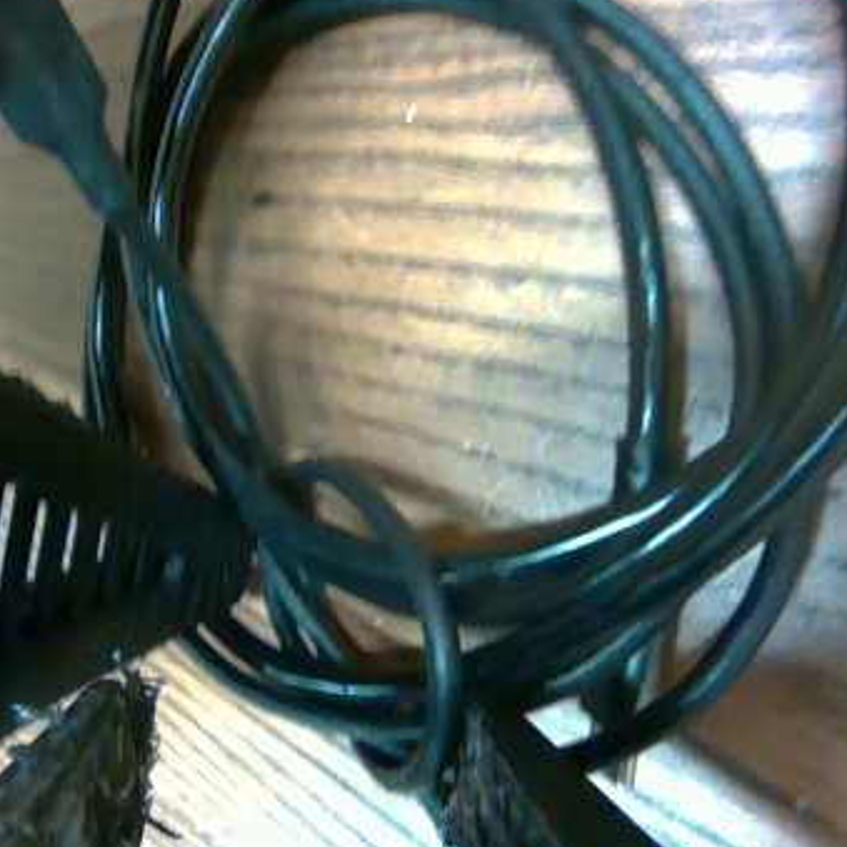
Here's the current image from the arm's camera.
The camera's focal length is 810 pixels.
In which direction and by how much should the end effector translate sideways to align with the coil at pixel x=593, y=358? No need to be exact. Reply in plain English.
Compared with the fingertips, the coil at pixel x=593, y=358 sits off to the side by 38 millimeters to the right.

From the tips of the fingers, how far forward along the approach axis is the coil at pixel x=593, y=358? No need to be exact. Reply in plain English.
Depth-wise, along the approach, the coil at pixel x=593, y=358 lies in front of the fingers by 31 millimeters.

